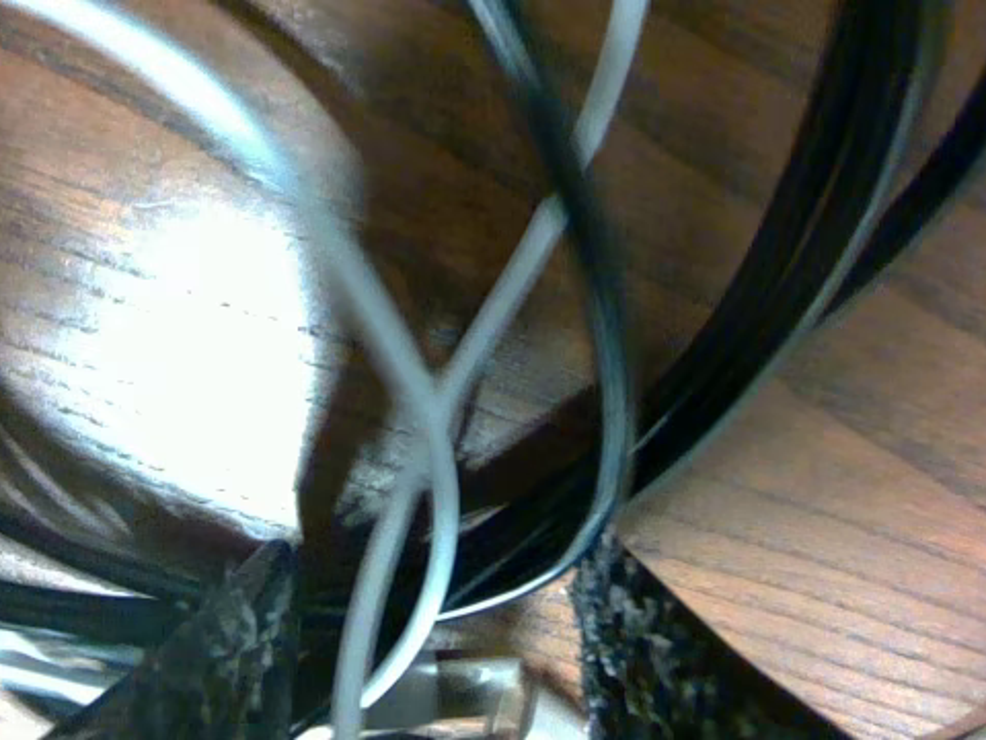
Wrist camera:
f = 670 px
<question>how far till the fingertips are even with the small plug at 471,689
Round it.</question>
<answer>about 1 centimetre</answer>
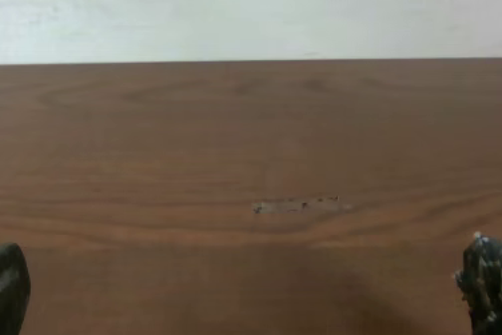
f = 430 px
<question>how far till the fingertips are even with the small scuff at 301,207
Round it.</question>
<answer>about 22 centimetres</answer>
